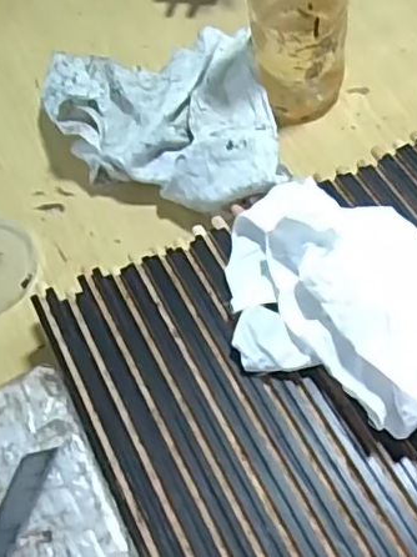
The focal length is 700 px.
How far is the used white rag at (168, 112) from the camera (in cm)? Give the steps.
Edges: (47, 116), (274, 118)
True span ≈ 17.3 cm
Span in pixels = sqrt((274 - 47)^2 + (118 - 116)^2) = 227 px
Depth = focal length * true span / span in pixels = 700 * 17.3 / 227 = 53.3 cm
